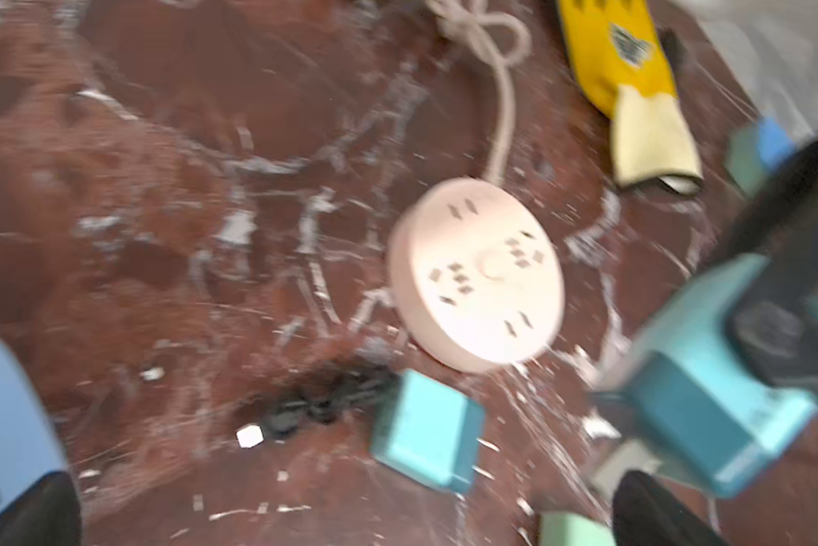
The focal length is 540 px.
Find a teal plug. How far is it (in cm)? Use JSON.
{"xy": [427, 431], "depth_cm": 25.4}
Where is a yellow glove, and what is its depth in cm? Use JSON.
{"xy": [619, 60], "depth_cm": 43.7}
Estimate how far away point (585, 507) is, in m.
0.301
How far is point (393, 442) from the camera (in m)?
0.246
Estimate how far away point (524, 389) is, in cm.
31.5
